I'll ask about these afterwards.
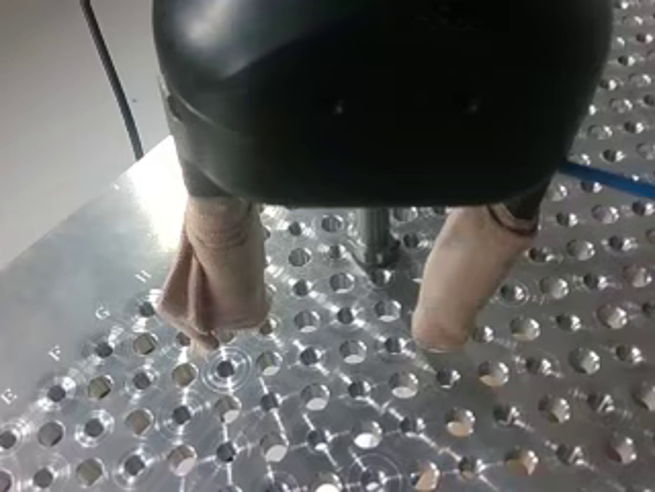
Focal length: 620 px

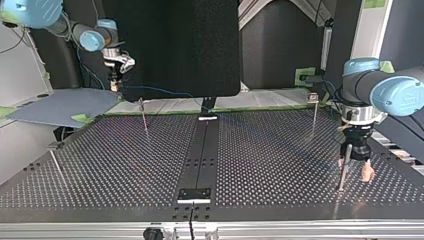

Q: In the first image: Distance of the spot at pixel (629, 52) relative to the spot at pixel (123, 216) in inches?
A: About 9.3 in
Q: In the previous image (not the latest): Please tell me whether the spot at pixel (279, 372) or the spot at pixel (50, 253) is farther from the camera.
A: The spot at pixel (50, 253)
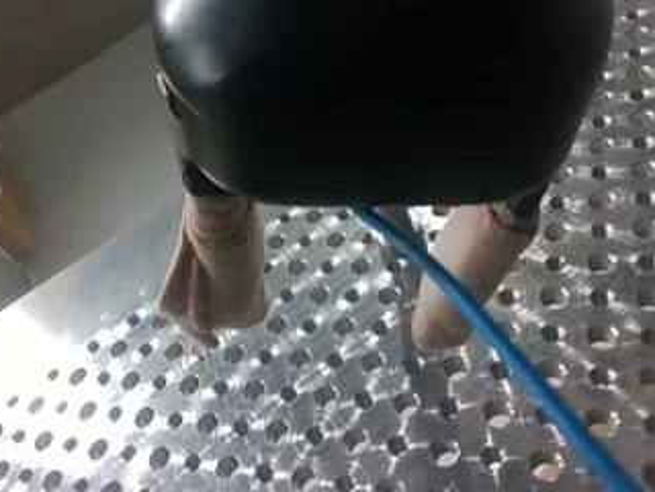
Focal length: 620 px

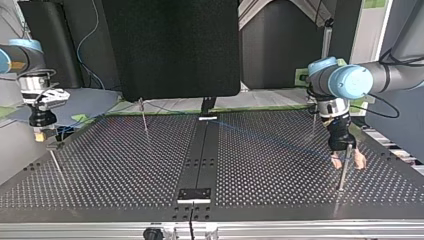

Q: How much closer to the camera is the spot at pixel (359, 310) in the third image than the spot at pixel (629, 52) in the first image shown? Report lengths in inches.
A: 2.3 in
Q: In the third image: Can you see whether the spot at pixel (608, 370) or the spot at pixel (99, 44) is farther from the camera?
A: The spot at pixel (99, 44)
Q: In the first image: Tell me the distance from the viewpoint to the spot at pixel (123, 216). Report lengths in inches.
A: About 9.9 in
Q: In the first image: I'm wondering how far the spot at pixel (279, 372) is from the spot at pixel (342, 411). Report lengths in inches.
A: About 1.0 in
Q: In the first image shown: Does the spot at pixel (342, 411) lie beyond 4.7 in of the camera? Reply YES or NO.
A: YES
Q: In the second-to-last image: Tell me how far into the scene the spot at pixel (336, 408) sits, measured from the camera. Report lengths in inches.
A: About 8.1 in
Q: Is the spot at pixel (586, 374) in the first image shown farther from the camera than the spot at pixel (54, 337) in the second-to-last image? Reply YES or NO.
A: NO
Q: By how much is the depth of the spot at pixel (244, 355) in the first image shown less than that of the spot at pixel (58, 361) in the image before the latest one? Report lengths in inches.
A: 2.3 in
